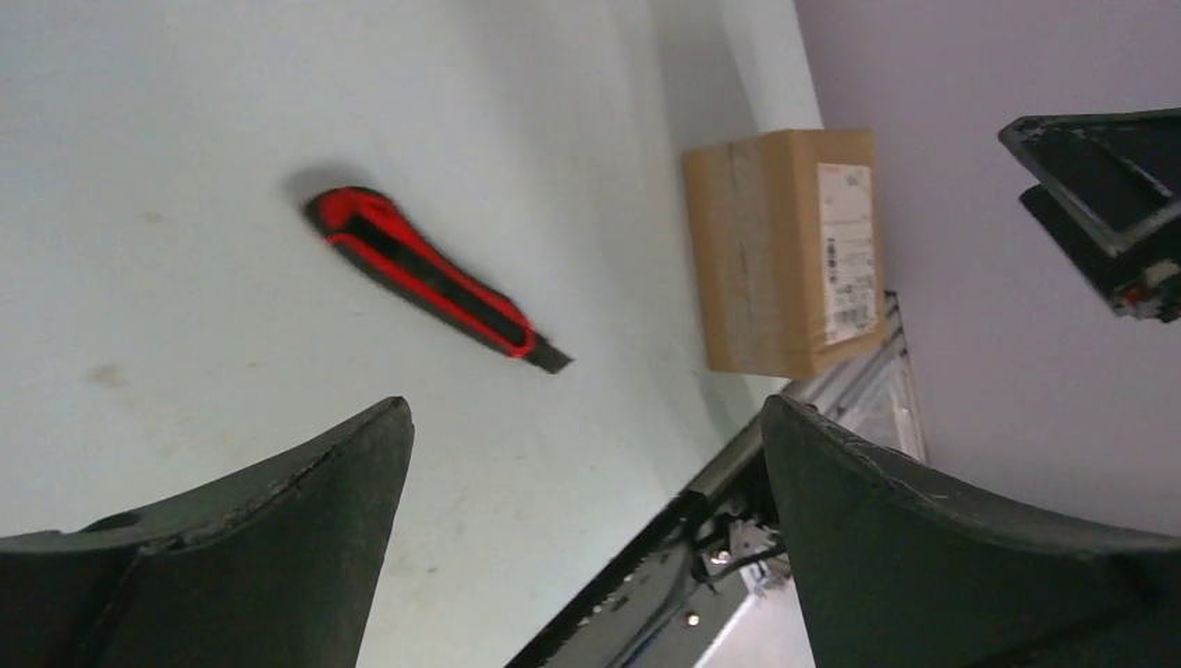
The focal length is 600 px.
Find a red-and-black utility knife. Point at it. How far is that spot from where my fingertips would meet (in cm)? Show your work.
Where the fingertips would meet: at (584, 406), depth ≈ 14.9 cm
Red-and-black utility knife: at (358, 219), depth ≈ 30.0 cm
Ahead = object depth - fingertip depth = 30.0 - 14.9 = 15.1 cm
Right of the fingertips ≈ -11.6 cm
Down from the fingertips ≈ -7.6 cm
Total distance = √(ahead² + right² + down²) = √(15.1² + (-11.6)² + (-7.6)²) = 20.5 cm
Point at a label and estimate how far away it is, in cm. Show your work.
Location: (847, 188)
Opposite edges: (843, 164), (853, 337)
Span in pixels = √((853 - 843)² + (337 - 164)²) = 173 px
Actual span ≈ 12.8 cm
Distance from the camera = focal length × actual span / span in pixels = 600 × 12.8 / 173 = 44.4 cm
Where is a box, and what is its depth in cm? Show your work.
Location: (780, 184)
Opposite edges: (775, 131), (795, 377)
Span in pixels = √((795 - 775)² + (377 - 131)²) = 247 px
Actual span ≈ 17.4 cm
Distance from the camera = focal length × actual span / span in pixels = 600 × 17.4 / 247 = 42.3 cm
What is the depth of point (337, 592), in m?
0.10
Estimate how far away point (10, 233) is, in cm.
23.3
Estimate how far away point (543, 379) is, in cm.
39.7
